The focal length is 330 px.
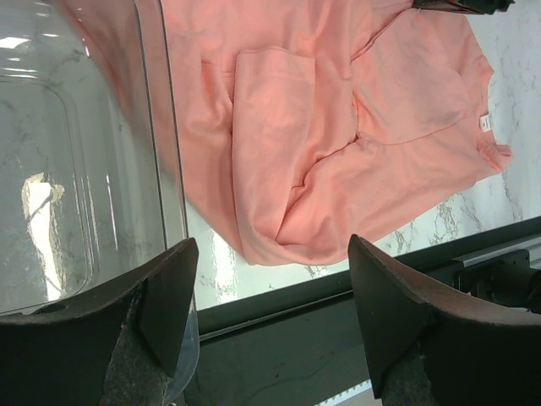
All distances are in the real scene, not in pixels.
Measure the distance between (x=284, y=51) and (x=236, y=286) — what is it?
24.7 centimetres

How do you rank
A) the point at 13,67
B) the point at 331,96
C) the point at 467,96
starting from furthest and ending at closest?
the point at 467,96
the point at 331,96
the point at 13,67

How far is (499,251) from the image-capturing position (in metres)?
0.549

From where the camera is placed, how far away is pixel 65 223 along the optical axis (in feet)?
0.880

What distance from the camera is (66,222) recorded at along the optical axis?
26.9cm

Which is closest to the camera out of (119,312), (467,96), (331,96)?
(119,312)

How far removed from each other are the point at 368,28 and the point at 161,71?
25.8cm

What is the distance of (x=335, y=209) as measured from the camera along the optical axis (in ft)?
1.284

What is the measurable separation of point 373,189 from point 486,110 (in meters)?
0.264

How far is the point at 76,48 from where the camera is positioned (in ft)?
0.870

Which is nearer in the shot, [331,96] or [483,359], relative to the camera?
[483,359]

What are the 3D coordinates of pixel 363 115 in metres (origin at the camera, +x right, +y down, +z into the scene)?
(0.108, -0.108, 0.402)

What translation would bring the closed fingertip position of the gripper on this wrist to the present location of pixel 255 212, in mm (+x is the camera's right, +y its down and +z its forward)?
(-17, -11, 161)

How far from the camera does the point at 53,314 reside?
67 mm

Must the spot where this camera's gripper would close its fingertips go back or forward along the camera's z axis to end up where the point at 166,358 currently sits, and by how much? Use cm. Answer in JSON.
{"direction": "back", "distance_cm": 4.3}

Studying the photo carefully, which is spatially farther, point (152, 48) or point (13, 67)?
point (152, 48)

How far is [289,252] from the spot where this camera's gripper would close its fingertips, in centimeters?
17.2

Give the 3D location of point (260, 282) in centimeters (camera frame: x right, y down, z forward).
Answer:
(-1.5, 8.3, 35.3)

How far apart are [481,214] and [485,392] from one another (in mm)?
552

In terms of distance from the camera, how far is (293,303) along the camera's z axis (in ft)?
1.233

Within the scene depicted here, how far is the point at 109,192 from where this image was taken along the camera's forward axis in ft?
0.924

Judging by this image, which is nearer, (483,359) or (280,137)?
(483,359)

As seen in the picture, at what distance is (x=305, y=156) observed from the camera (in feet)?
1.199

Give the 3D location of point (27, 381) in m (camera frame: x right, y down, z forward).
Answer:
(-0.040, 0.028, 0.052)

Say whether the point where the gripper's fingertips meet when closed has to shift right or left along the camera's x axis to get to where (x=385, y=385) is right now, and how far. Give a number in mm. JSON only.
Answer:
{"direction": "right", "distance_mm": 36}

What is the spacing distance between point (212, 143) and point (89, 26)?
0.446ft

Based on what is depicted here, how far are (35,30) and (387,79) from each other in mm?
366
